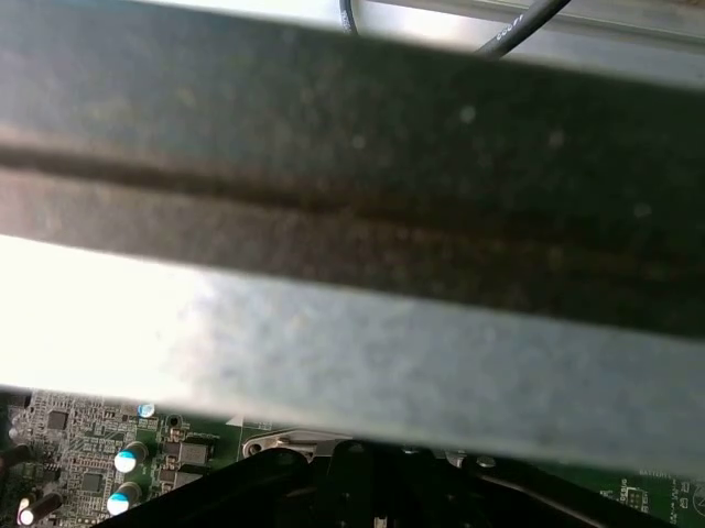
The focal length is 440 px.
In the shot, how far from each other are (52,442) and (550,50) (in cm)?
27.1

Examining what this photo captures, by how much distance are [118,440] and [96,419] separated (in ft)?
0.038

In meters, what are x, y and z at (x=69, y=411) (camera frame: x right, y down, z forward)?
(-0.108, 0.054, 0.166)

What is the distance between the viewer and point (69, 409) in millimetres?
166

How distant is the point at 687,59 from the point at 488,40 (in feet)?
0.319

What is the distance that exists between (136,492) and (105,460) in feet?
0.056

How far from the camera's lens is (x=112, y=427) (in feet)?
0.545

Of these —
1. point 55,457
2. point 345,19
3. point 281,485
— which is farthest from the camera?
point 345,19

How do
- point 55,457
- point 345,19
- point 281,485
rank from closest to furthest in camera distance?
point 281,485 → point 55,457 → point 345,19

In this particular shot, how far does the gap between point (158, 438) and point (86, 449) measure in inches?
1.08

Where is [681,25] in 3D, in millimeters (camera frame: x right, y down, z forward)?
(158, -118, 207)

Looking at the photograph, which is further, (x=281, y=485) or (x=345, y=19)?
(x=345, y=19)

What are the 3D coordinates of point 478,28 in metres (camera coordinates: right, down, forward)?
(0.060, -0.114, 0.202)

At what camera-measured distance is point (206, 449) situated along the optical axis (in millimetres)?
160

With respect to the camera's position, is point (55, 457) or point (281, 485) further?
point (55, 457)

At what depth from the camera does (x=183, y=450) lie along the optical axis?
0.161m

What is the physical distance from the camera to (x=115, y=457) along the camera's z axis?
0.165 metres

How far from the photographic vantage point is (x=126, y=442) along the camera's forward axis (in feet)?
0.544

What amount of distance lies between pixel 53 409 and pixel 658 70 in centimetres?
30.3

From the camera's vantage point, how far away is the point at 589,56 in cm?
20.5

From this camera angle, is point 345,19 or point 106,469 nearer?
point 106,469

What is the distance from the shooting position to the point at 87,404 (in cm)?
16.6

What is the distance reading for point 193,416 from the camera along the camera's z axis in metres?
0.167
